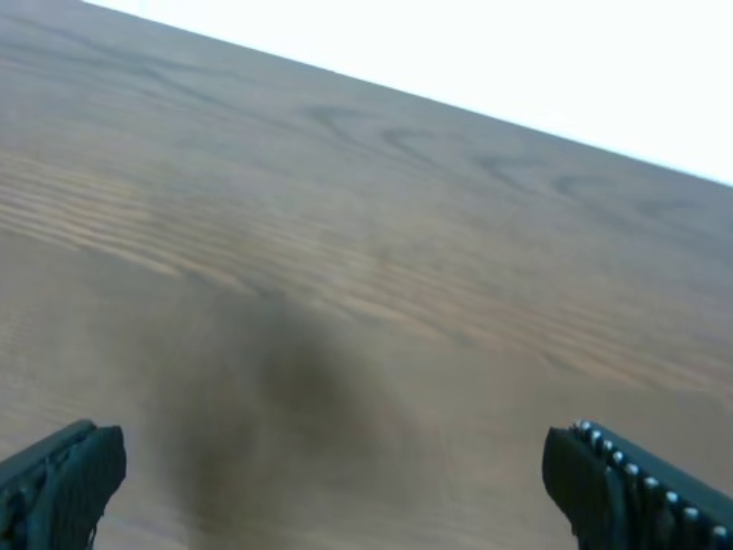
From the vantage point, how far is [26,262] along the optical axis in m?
0.347

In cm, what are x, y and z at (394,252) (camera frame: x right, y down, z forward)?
(2.5, -2.0, 45.1)

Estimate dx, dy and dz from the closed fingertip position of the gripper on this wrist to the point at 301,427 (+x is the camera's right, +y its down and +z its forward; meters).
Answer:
(-0.037, 0.068, 0.235)

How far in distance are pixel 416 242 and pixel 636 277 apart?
9.32 inches

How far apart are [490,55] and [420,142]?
0.145 m

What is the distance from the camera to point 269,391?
13.33 inches

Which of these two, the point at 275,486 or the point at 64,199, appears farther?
the point at 64,199

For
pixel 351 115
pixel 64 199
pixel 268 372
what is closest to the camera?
pixel 268 372

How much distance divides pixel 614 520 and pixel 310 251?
0.356 m

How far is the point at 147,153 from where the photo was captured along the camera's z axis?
1.463ft

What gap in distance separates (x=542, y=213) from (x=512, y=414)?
0.250 m

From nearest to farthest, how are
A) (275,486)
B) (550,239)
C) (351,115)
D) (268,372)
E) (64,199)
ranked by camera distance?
(275,486), (268,372), (64,199), (550,239), (351,115)

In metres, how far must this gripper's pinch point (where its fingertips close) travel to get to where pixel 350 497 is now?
0.241

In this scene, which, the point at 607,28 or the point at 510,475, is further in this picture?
the point at 607,28

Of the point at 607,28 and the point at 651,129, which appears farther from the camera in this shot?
the point at 651,129

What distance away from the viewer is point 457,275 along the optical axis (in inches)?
17.87

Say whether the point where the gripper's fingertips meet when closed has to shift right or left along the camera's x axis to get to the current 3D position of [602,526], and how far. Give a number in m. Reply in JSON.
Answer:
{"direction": "right", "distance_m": 0.048}

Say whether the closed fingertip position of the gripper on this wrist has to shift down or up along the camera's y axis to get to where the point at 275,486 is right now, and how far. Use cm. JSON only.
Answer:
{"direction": "down", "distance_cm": 9.7}

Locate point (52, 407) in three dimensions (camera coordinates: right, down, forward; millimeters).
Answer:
(-194, 82, 294)

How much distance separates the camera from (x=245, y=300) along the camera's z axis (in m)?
0.378

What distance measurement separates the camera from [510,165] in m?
0.584

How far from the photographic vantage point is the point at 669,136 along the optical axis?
0.651 m

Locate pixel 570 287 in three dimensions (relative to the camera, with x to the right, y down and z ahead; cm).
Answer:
(19.3, 1.2, 48.3)

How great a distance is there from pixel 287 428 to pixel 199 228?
0.185m

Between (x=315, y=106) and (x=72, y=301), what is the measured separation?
33.8 centimetres

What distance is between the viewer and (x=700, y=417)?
0.428 meters

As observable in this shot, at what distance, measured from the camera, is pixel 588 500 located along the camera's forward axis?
94mm
